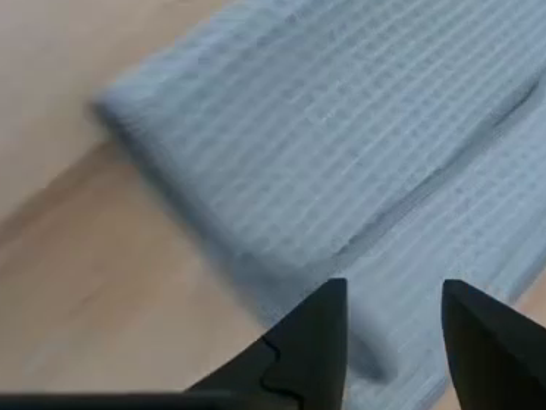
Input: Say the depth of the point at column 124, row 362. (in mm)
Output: Around 156mm.
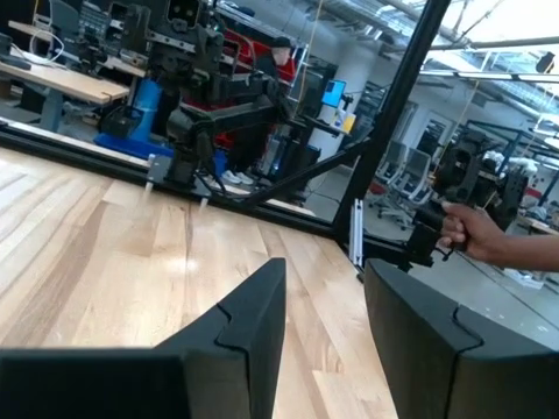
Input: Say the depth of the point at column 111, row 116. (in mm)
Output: Around 2018mm.
